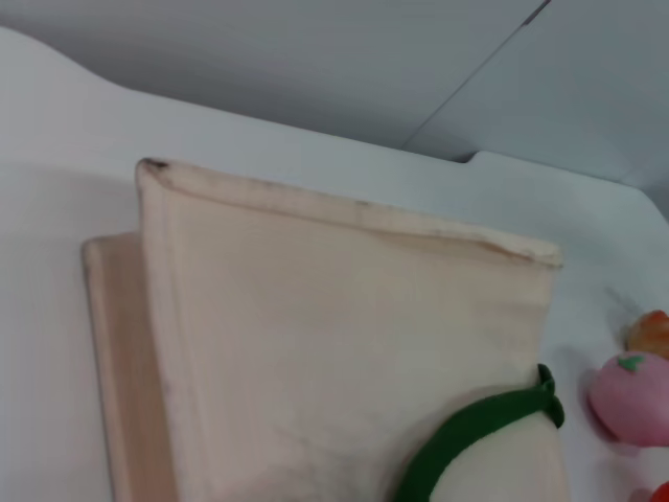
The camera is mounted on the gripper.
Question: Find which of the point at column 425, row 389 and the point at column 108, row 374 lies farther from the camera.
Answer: The point at column 425, row 389.

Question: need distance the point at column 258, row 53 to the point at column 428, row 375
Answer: 21.4 centimetres.

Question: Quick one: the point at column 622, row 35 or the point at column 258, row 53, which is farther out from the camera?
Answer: The point at column 622, row 35.

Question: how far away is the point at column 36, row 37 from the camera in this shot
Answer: 32.6 centimetres.

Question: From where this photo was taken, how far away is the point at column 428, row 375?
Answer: 31.2 centimetres.

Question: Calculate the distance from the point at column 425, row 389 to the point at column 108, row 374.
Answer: 14.7 centimetres.

